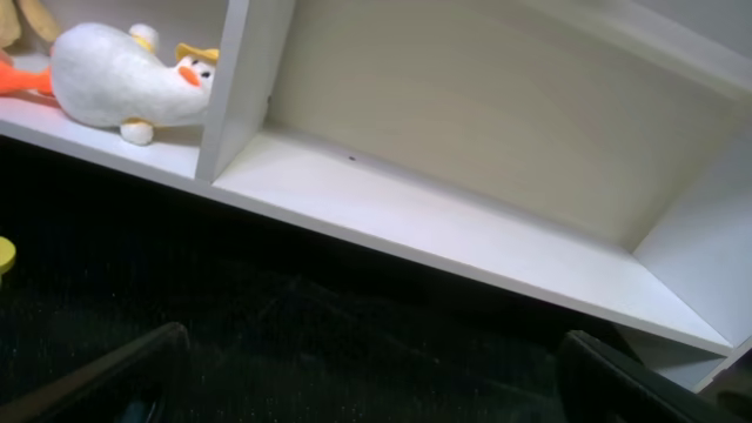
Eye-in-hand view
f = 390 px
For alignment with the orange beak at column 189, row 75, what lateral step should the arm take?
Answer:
Left: 15 cm.
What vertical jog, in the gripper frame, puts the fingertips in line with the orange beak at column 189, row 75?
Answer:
Up: 3 cm.
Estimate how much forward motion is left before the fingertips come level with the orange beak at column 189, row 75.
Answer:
25 cm.
